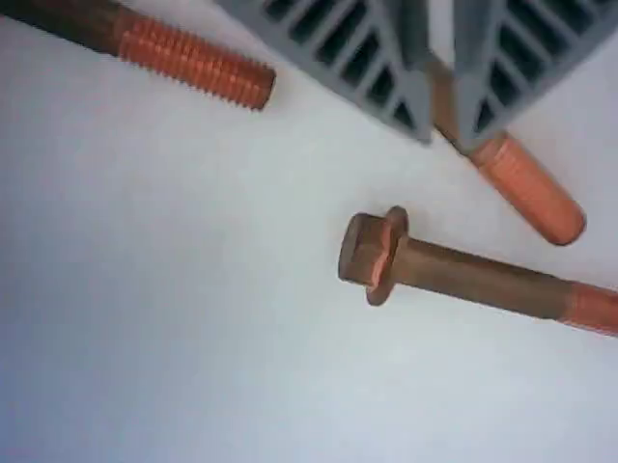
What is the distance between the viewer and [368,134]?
192 millimetres

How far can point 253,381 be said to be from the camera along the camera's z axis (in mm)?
165

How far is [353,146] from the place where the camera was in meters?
0.191

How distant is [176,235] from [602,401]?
178 millimetres

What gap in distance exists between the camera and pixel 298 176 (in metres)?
0.186

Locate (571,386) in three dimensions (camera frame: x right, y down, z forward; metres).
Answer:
(0.105, 0.062, 0.170)

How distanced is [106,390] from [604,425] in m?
0.185

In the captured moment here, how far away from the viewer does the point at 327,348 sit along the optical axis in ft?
0.566

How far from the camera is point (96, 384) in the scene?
0.158 metres

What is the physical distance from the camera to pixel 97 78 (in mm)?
182

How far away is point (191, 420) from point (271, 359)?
35mm

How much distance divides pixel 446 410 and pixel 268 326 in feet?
0.241

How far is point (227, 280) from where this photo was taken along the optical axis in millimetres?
179

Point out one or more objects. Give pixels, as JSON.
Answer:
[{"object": "bolt", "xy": [528, 193]}]

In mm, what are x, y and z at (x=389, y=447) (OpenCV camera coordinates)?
(32, 79, 157)
